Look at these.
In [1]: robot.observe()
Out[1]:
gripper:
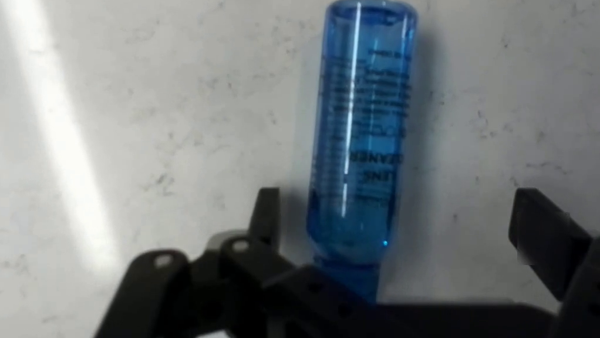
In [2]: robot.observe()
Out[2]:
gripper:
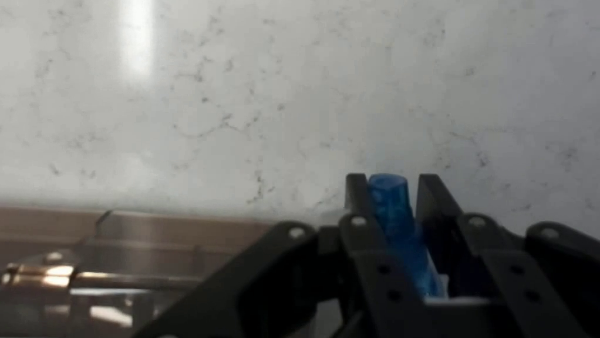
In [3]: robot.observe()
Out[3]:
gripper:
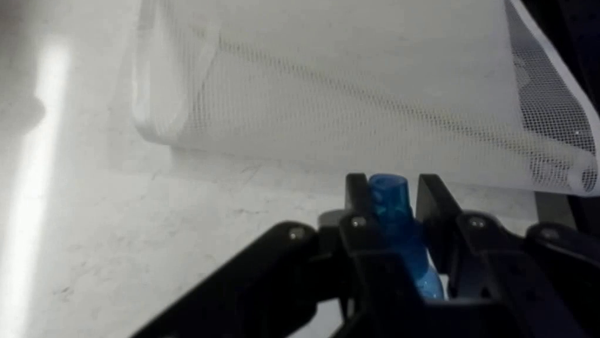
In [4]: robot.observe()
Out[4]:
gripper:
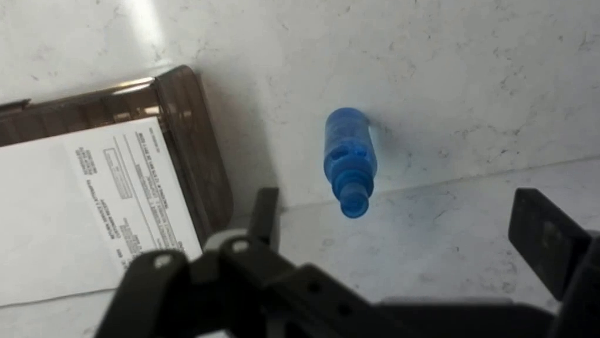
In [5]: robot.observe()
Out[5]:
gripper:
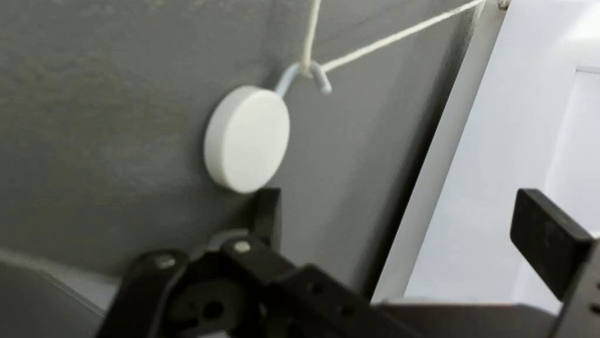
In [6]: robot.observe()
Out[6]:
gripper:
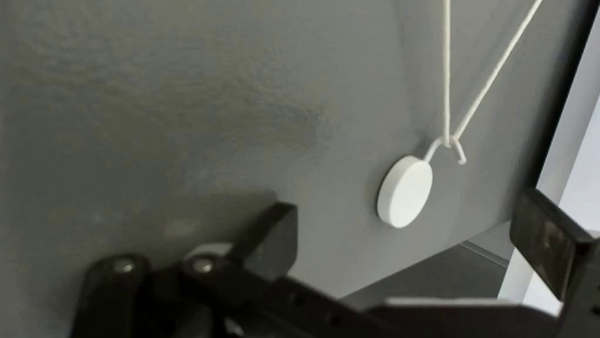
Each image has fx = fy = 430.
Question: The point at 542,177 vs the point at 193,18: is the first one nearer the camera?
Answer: no

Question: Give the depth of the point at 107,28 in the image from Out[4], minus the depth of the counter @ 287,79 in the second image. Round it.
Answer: 11 centimeters

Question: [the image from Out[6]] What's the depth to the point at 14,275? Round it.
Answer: 10 centimeters

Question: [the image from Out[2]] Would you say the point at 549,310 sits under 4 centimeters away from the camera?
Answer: no

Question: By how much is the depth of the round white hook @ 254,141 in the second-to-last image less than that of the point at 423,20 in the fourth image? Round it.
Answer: 16 centimeters

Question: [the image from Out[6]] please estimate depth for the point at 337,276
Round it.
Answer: 19 centimeters

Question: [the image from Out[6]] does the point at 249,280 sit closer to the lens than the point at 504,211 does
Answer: yes

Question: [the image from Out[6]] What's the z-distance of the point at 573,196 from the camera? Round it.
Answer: 30 centimeters

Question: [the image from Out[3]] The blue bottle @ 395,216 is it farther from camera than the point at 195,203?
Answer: no

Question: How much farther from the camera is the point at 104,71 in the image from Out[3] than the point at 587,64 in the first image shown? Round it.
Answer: 13 centimeters

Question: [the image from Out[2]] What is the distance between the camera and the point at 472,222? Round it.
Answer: 13 centimeters

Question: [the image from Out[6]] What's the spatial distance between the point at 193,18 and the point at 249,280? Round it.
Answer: 6 centimeters

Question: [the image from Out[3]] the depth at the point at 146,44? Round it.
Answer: 31 centimeters

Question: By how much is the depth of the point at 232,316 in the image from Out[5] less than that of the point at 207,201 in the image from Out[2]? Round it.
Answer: 10 centimeters

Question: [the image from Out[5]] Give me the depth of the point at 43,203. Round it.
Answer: 9 centimeters

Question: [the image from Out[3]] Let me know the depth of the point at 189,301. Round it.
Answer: 9 centimeters

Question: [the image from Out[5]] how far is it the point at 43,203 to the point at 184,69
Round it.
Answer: 5 centimeters

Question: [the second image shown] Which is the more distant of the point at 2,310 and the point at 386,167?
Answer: the point at 386,167

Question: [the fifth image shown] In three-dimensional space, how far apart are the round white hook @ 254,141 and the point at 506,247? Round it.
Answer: 19 centimeters

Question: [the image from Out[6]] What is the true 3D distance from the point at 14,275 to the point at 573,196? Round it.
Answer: 33 centimeters

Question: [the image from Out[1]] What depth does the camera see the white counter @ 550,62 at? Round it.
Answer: 17 centimeters

